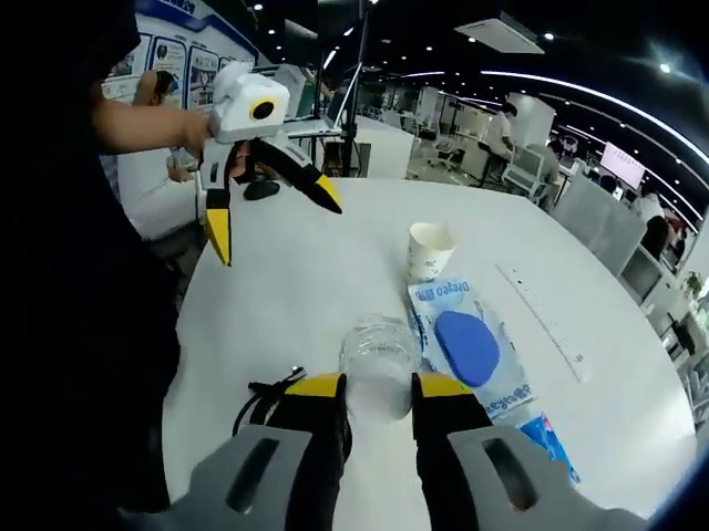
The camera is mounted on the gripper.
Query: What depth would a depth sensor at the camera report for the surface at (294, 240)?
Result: about 429 mm
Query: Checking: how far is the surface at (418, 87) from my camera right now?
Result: about 4211 mm
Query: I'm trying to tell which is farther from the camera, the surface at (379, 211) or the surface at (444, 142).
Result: the surface at (444, 142)
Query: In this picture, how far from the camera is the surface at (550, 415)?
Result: about 209 mm
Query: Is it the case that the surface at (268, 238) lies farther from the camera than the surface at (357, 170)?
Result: no
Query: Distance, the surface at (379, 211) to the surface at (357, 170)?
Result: about 1692 mm
